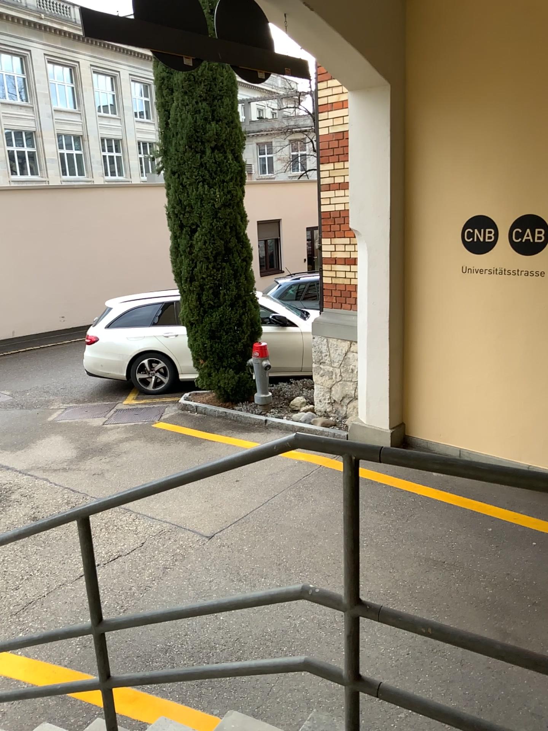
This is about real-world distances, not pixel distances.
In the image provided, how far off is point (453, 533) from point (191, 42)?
3798 mm

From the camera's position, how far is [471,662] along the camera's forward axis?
328 cm

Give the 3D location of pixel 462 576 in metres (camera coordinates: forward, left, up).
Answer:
(3.95, -1.24, -1.43)

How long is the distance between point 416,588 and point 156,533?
200 cm

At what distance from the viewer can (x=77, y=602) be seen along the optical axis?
3.95 metres

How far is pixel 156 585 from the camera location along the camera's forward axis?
3.99 m

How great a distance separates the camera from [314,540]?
4.45 m

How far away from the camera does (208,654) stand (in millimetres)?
3314

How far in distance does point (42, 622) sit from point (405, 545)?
2453 millimetres

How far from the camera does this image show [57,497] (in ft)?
15.5

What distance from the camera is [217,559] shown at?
4.27 m

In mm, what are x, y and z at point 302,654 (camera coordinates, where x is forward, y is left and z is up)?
(3209, -158, -1570)

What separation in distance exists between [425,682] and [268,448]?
220 cm

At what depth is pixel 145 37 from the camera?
3.50 metres

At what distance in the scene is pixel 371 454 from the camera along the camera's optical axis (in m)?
1.48

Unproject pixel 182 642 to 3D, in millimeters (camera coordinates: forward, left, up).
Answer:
(3377, 503, -1589)

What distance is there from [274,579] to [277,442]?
2639mm
